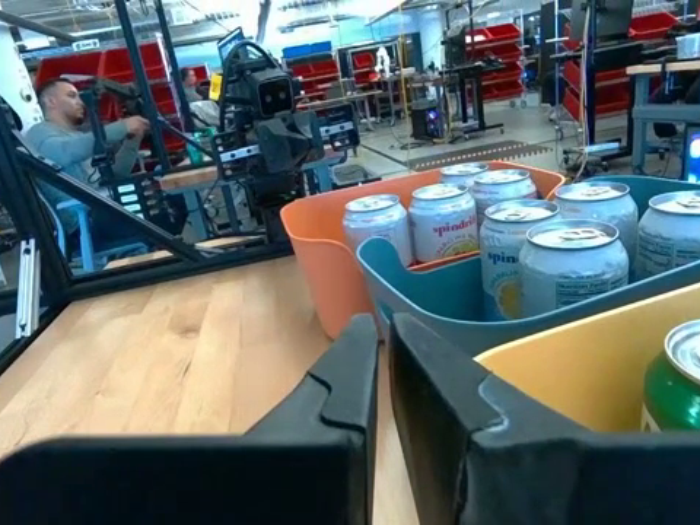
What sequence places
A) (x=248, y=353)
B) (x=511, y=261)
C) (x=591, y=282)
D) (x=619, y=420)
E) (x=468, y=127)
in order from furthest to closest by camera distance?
(x=468, y=127) > (x=248, y=353) > (x=511, y=261) > (x=591, y=282) > (x=619, y=420)

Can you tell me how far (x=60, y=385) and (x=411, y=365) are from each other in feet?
1.608

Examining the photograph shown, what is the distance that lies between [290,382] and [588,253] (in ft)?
0.836

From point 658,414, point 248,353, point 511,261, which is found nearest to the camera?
point 658,414

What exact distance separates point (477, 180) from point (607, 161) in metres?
3.459

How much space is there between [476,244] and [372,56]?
14.106ft

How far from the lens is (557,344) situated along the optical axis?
0.727 feet

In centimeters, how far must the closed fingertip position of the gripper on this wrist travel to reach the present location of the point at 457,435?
4.4

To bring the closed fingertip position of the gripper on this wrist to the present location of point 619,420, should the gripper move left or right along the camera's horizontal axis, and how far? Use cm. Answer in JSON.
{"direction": "right", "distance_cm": 13.2}

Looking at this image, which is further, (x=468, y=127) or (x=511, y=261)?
(x=468, y=127)

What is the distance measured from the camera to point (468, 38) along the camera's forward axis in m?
4.365

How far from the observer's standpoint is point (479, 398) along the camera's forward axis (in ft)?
0.224

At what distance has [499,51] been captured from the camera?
4417 millimetres

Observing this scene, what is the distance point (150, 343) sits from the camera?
0.517 meters

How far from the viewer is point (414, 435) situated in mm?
88

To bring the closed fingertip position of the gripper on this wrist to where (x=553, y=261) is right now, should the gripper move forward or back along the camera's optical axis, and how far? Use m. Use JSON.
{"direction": "forward", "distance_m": 0.197}

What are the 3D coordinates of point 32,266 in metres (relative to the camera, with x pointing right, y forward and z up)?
(-0.443, 0.643, -0.005)

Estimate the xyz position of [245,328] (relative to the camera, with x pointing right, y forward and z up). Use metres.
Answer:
(-0.115, 0.515, -0.073)

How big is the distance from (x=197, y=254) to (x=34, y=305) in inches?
9.11

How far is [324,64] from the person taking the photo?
165.63 inches

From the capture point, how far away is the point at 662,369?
0.625 ft

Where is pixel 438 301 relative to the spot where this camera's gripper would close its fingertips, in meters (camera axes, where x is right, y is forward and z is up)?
(0.071, 0.315, -0.016)

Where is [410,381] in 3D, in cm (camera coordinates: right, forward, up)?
(1.1, 8.9, -2.2)

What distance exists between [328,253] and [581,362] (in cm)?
24.8

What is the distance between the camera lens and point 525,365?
21.8 centimetres

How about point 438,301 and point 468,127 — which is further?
point 468,127
